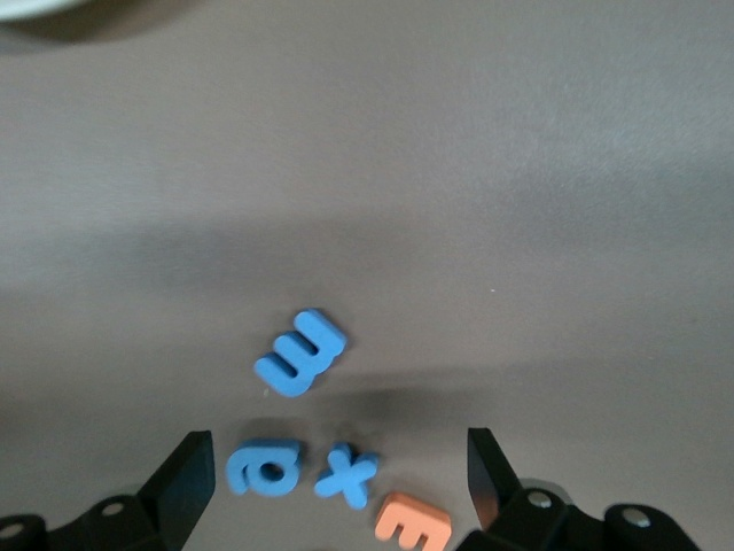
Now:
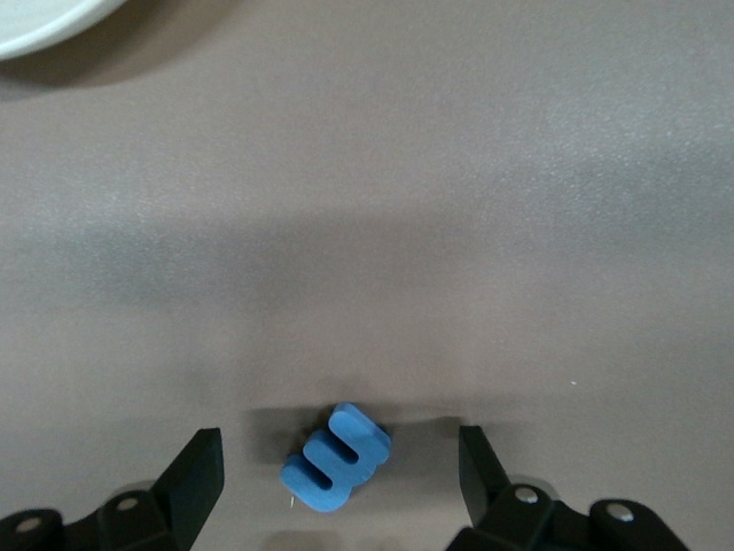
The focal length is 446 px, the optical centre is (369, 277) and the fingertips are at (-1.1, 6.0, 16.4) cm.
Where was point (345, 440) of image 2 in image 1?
[309, 337]
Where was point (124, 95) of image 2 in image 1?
[130, 51]
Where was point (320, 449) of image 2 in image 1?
[288, 344]
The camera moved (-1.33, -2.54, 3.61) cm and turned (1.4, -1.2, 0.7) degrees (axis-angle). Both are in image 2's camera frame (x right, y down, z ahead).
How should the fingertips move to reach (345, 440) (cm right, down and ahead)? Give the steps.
In image 1: (309, 337)
Lens distortion: small
Corrected for the turn = (309, 337) rotated by (-1.4, 1.2, -0.7) degrees = (319, 349)
Shift in y = 349 − 440 = -91 px
Pixels from centre = 349 − 277 = 72 px
Depth = (focal length × move down − pixels from centre × move ahead) / shift = (446 × (-2.54) − 72 × 3.61) / (-91) = (-1132.84 − 259.92) / (-91) = -1392.76 / (-91) = 15.3 cm
Right of the camera = (x − centre x) × depth / focal length = (345 − 369) × 15.3 / 446 = -0.8 cm
Down from the camera = (y − centre y) × depth / focal length = (440 − 277) × 15.3 / 446 = 5.6 cm
From the fingertips = (right, down, depth) − fingertips = (-0.8, 5.6, 15.3) − (-1.1, 6.0, 16.4) = (0.3, -0.4, -1.1) cm
Between the fingers? yes
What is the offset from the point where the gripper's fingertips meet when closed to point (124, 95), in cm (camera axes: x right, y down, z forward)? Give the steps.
In image 1: (130, 51)
Lens distortion: small
Corrected for the turn = (130, 51) rotated by (-1.4, 1.2, -0.7) degrees = (142, 70)
Shift in y = 70 − 95 = -25 px
Pixels from centre = 70 − 277 = -207 px
Depth = (focal length × move down − pixels from centre × move ahead) / shift = (446 × (-2.54) − (-207) × 3.61) / (-25) = (-1132.84 − (-747.27)) / (-25) = -385.57 / (-25) = 15.4 cm
Right of the camera = (x − centre x) × depth / focal length = (124 − 369) × 15.4 / 446 = -8.5 cm
Down from the camera = (y − centre y) × depth / focal length = (95 − 277) × 15.4 / 446 = -6.3 cm
From the fingertips = (right, down, depth) − fingertips = (-8.5, -6.3, 15.4) − (-1.1, 6.0, 16.4) = (-7.4, -12.3, -1.0) cm
Between the fingers? no
